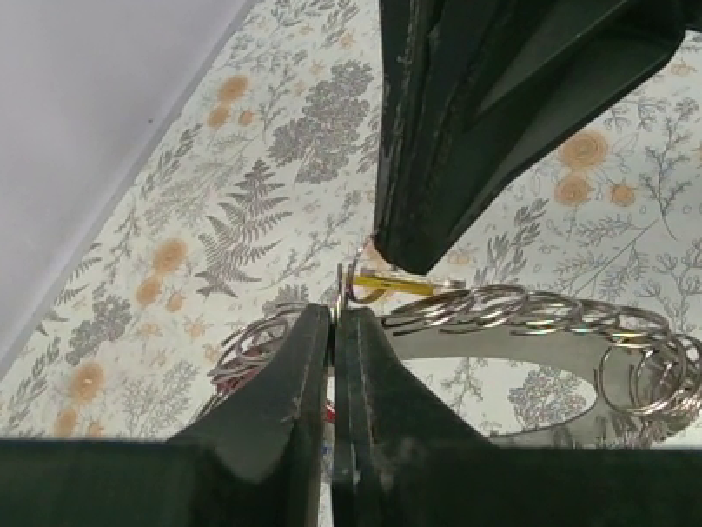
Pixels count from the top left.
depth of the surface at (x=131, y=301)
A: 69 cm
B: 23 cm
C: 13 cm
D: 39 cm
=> A
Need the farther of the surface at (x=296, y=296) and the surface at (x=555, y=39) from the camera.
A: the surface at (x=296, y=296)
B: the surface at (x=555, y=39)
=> A
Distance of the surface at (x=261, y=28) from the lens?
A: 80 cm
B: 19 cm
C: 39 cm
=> A
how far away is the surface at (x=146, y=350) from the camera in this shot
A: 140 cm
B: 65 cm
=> B
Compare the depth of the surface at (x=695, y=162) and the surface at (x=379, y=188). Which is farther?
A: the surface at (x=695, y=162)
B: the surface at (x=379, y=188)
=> A
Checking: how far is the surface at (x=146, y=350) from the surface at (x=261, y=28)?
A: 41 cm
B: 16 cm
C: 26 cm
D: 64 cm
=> A
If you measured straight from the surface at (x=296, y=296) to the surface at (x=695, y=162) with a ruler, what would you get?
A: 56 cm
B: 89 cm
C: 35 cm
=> C
